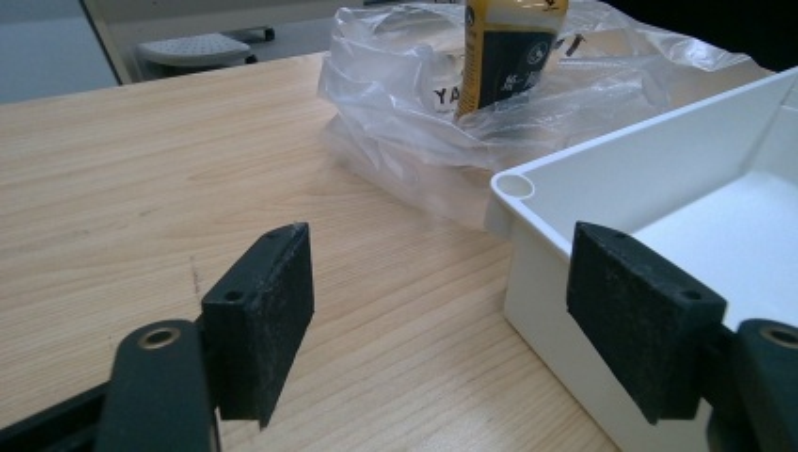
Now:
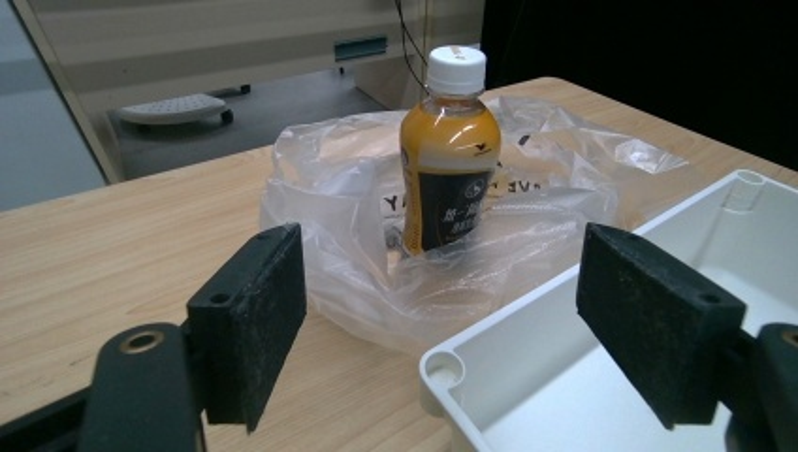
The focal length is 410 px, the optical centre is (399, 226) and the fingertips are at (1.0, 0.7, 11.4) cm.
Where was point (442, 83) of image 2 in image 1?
out of view
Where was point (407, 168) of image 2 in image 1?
[472, 29]
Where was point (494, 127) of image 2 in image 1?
out of view
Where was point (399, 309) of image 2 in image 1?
[469, 137]
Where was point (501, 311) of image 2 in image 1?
[568, 150]
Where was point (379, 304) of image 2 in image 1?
[447, 132]
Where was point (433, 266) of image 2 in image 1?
[496, 114]
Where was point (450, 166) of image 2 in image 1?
[517, 22]
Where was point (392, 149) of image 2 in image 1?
[443, 43]
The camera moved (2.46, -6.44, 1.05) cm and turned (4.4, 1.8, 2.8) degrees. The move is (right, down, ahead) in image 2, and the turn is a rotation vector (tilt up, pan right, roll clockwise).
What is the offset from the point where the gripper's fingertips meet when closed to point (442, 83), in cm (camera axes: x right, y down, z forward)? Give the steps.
In image 1: out of view, so can't triangulate
Depth by eye ≈ 20.6 cm
Right of the camera = (x − centre x) × depth / focal length = (442 − 399) × 20.6 / 410 = 2.2 cm
Down from the camera = (y − centre y) × depth / focal length = (83 − 226) × 20.6 / 410 = -7.2 cm
Offset = (right, down, depth) − fingertips = (2.2, -7.2, 20.6) − (1.0, 0.7, 11.4) = (1.2, -7.9, 9.2) cm
Between the fingers? no
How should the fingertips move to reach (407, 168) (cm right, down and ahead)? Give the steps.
In image 1: (472, 29)
Lens distortion: small
Corrected for the turn = (472, 29) rotated by (-4.4, -1.8, -2.8) degrees = (448, 64)
Disparity in y = 64 − 168 = -104 px
Pixels from centre = 64 − 226 = -162 px
Depth = (focal length × move down − pixels from centre × move ahead) / disparity = (410 × (-6.44) − (-162) × 1.05) / (-104) = (-2640.4 − (-170.1)) / (-104) = -2470.3 / (-104) = 23.8 cm
Right of the camera = (x − centre x) × depth / focal length = (407 − 399) × 23.8 / 410 = 0.5 cm
Down from the camera = (y − centre y) × depth / focal length = (168 − 226) × 23.8 / 410 = -3.4 cm
Offset = (right, down, depth) − fingertips = (0.5, -3.4, 23.8) − (1.0, 0.7, 11.4) = (-0.5, -4.1, 12.4) cm
Between the fingers? no
